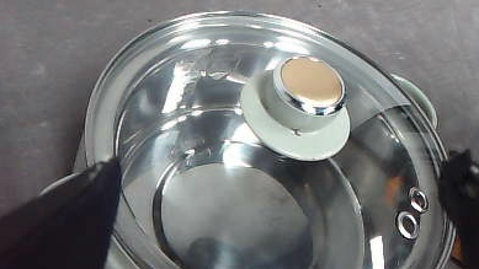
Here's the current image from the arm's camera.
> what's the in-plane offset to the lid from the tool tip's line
0.002 meters left, 0.204 meters down
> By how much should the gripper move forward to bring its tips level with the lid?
0.276 meters
